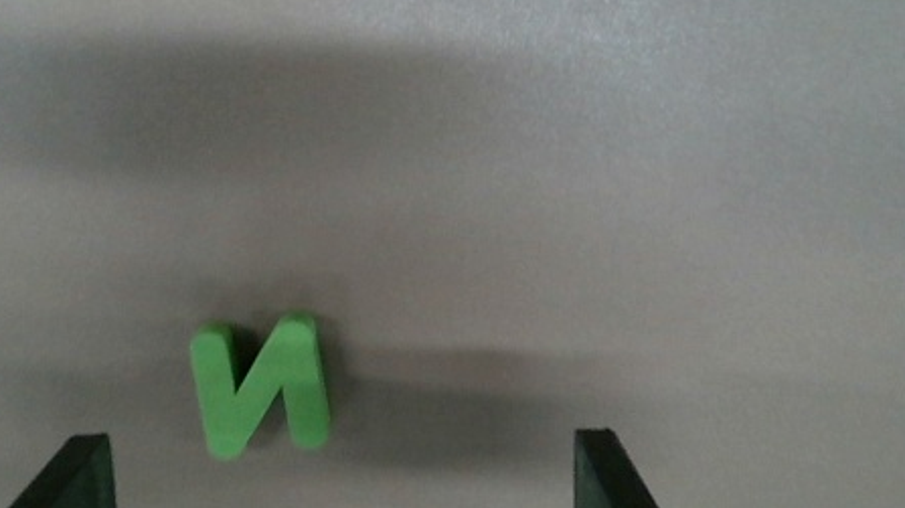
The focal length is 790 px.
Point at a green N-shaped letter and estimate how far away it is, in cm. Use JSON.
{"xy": [233, 407], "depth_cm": 18.5}
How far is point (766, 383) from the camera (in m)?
0.188
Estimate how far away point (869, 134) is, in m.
0.180
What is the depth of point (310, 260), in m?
0.188
